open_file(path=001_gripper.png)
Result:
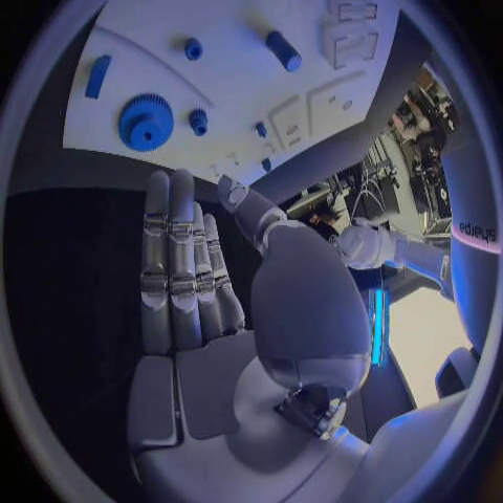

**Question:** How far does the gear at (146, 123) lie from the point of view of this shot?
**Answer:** around 9.3 centimeters

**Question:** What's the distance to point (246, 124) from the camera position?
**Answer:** around 18.3 centimeters

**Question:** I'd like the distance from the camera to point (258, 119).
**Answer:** around 18.2 centimeters

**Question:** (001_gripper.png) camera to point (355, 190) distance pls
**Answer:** around 71.4 centimeters

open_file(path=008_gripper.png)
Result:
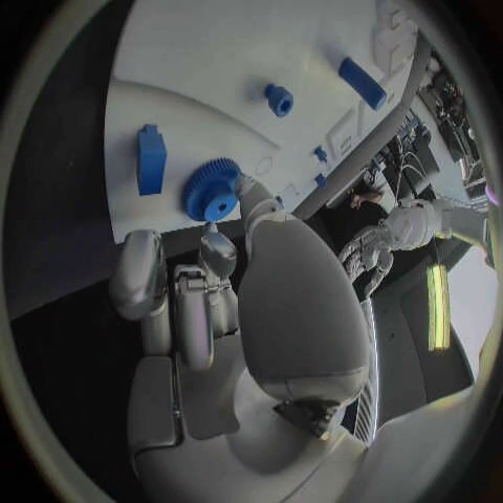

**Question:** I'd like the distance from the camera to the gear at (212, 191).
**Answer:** around 10.8 centimeters

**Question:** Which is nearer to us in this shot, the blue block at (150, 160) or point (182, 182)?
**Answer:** the blue block at (150, 160)

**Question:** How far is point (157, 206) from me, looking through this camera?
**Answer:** around 10.4 centimeters

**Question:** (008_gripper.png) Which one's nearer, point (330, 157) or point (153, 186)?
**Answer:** point (153, 186)

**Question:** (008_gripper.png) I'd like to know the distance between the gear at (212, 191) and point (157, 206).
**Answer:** around 4.8 centimeters

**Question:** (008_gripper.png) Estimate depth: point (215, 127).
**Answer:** around 8.0 centimeters

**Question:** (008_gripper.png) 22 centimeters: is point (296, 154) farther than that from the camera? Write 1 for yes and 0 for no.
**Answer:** 0

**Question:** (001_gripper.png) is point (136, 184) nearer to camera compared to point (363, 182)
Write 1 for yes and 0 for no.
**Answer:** 1

